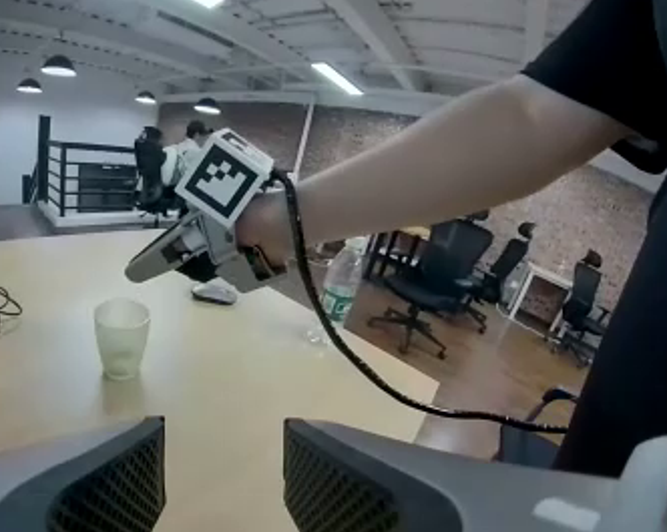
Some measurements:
distance from camera to the surface at (252, 346): 528 mm.
the surface at (177, 372) z distance from camera: 389 mm.
the surface at (107, 111) depth from viewpoint: 4247 mm.
the surface at (111, 292) to the surface at (434, 496) depth separation: 455 mm.
